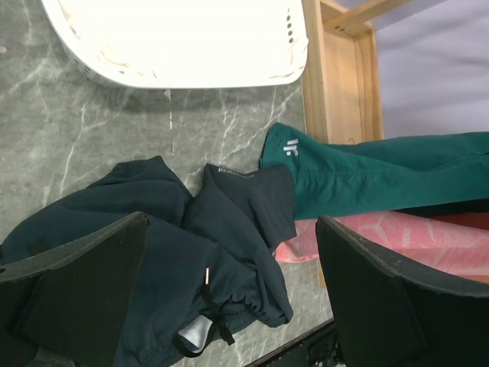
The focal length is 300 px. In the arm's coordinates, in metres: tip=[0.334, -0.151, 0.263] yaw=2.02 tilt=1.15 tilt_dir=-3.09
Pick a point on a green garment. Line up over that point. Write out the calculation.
Green garment: pixel (367, 172)
Going straight down, the gripper lands at: (92, 219)
Error right in the picture ≈ 0.279 m
Error up in the picture ≈ 0.065 m
Picture right, in the arm's axes = (cos(yaw), sin(yaw)) = (cos(2.02), sin(2.02)) = (-0.434, 0.901)
Picture up, in the arm's axes = (-sin(yaw), cos(yaw)) = (-0.901, -0.434)
Move = error right * picture right + error up * picture up = 0.279 * (-0.434, 0.901) + 0.065 * (-0.901, -0.434) = (-0.180, 0.223) m
New position = tip + move = (0.334, -0.151) + (-0.180, 0.223) = (0.154, 0.072) m
Distance to move = sqrt((-0.180)^2 + 0.223^2) = 0.287 m
Lined up before the move (within 0.02 m)? 0.287 >= 0.02, so no
